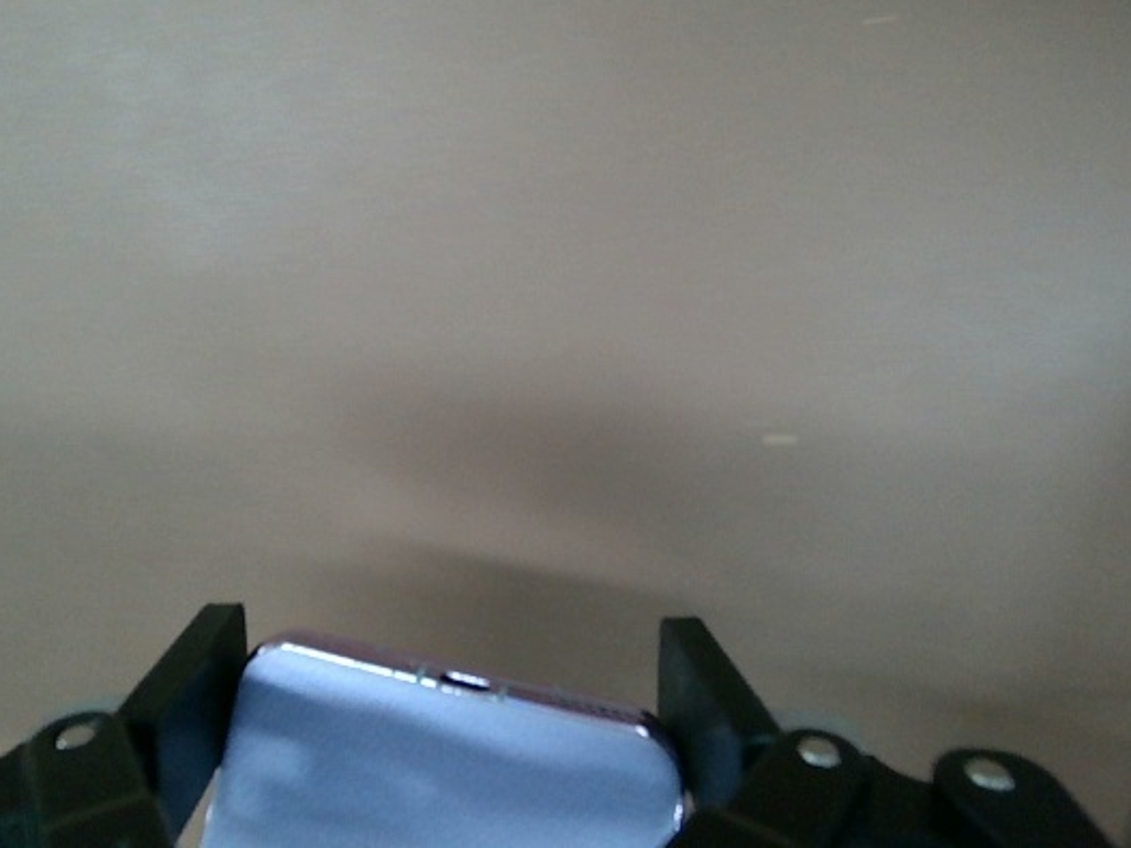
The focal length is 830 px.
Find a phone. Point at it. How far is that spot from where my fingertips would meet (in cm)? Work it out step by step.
Where the fingertips would meet: pixel (463, 638), depth ≈ 16.4 cm
Phone: pixel (368, 746), depth ≈ 12.1 cm
Ahead = object depth - fingertip depth = 12.1 - 16.4 = -4.3 cm
Right of the fingertips ≈ -1.1 cm
Down from the fingertips ≈ 0.1 cm
Distance = sqrt(ahead^2 + right^2 + down^2) = sqrt((-4.3)^2 + (-1.1)^2 + 0.1^2) = 4.4 cm
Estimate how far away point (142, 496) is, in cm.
25.9
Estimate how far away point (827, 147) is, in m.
0.265
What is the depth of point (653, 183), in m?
0.263
